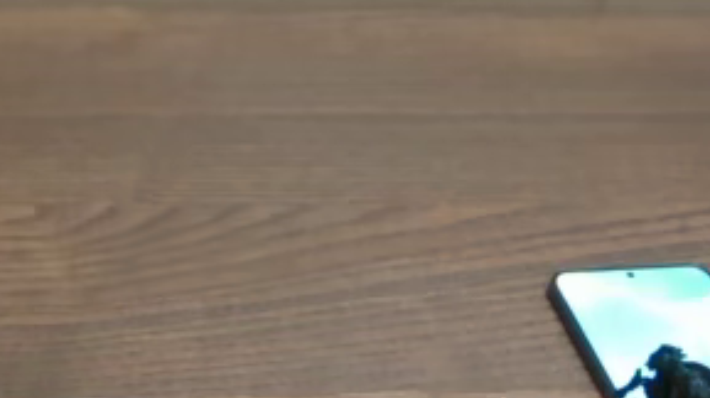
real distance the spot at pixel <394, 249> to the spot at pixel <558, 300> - 0.076 m.
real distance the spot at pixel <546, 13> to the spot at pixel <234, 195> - 0.346 m.
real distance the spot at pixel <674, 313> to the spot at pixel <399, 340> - 0.118 m.
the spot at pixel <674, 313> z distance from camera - 0.359 m.
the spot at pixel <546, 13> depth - 0.639 m.
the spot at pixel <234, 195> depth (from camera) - 0.408 m.
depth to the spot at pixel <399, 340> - 0.341 m.
